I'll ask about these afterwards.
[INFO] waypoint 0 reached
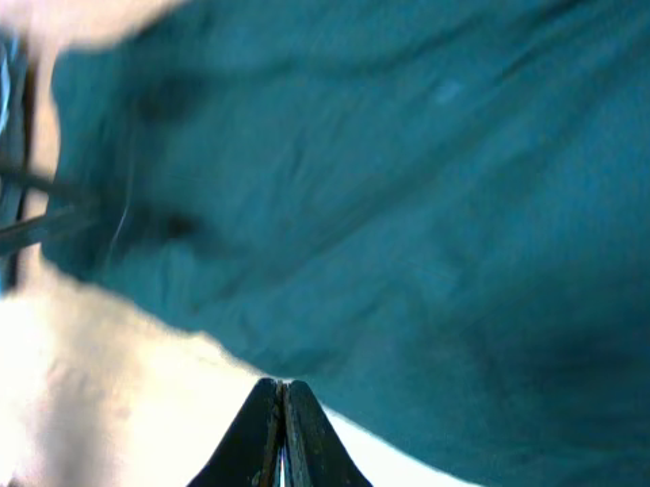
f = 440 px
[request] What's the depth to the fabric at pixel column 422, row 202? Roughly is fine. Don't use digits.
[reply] Ten inches
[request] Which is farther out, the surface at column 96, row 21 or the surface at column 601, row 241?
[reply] The surface at column 96, row 21
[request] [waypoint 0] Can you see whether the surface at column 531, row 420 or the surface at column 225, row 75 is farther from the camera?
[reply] The surface at column 225, row 75
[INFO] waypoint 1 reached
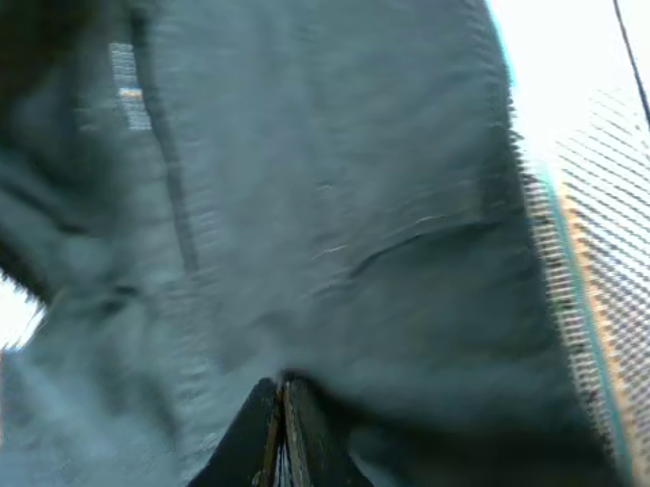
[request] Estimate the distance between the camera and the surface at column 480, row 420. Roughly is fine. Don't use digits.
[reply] Four inches
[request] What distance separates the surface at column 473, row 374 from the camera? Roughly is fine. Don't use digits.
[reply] Four inches
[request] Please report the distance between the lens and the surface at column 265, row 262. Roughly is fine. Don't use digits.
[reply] Five inches
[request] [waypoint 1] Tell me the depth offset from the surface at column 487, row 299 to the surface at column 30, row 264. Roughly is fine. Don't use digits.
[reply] One inch
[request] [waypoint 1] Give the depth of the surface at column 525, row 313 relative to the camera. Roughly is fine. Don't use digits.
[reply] Three inches
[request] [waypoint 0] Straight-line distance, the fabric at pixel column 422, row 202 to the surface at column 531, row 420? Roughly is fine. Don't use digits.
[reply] Five inches
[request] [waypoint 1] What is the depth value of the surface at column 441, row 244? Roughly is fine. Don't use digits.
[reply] Four inches
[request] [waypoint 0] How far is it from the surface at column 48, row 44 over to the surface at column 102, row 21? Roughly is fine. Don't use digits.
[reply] Four inches
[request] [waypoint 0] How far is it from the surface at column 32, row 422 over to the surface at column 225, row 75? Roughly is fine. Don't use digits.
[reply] Nineteen inches
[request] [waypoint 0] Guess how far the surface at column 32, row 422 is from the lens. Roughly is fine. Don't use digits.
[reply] Twenty inches
